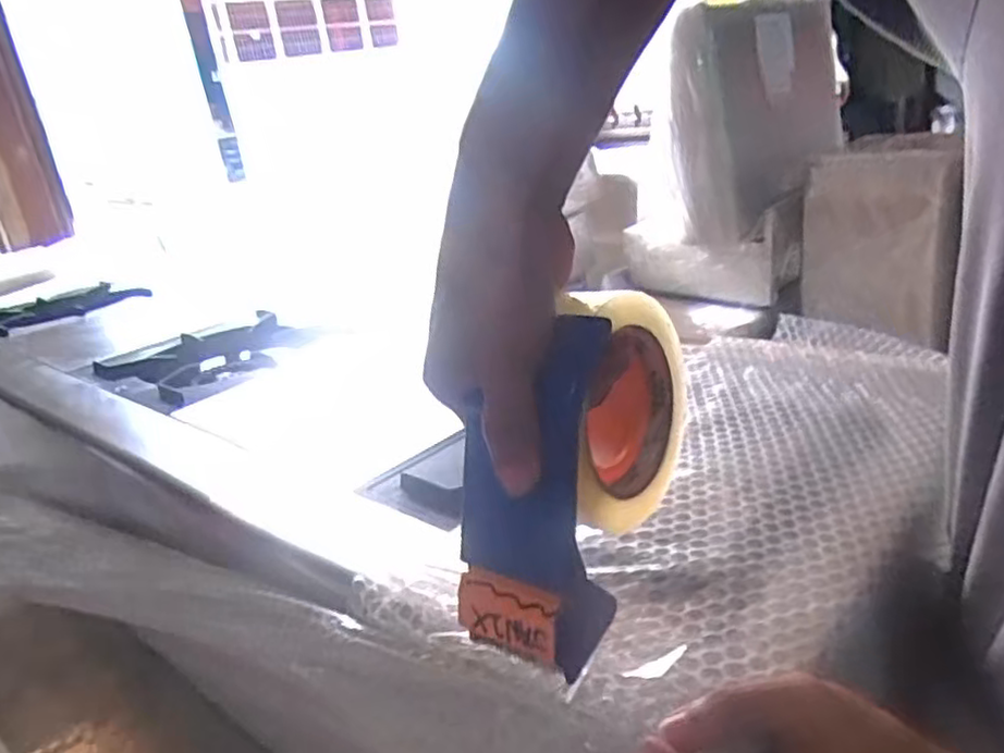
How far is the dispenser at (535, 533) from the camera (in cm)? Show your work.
Edge pixels: (637, 291), (488, 645)
Actual size ~ 18.3 cm
Size in the image = sqrt((637 - 488)**2 + (645 - 291)**2) = 384 px
Focal length ~ 730 px
Distance = focal length * actual size / size in the image = 730 * 18.3 / 384 = 34.8 cm
